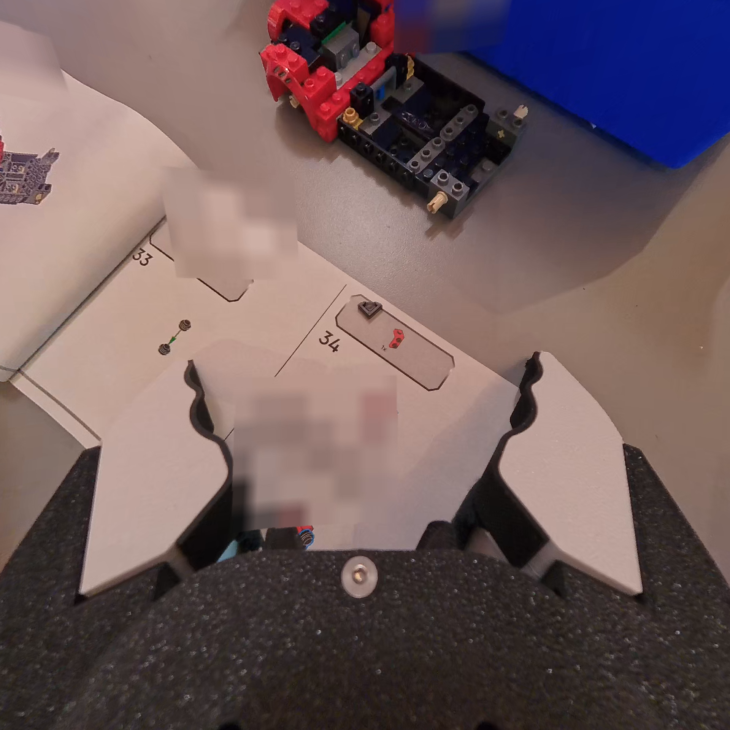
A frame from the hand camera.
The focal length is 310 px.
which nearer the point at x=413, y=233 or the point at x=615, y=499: The point at x=615, y=499.
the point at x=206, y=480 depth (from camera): 6.9 cm.
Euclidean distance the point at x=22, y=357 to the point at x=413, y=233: 18.5 cm.
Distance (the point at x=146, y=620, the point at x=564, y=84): 22.7 cm.
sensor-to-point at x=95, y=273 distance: 14.2 cm.
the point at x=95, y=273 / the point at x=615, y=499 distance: 20.7 cm.
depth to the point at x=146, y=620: 4.5 cm.
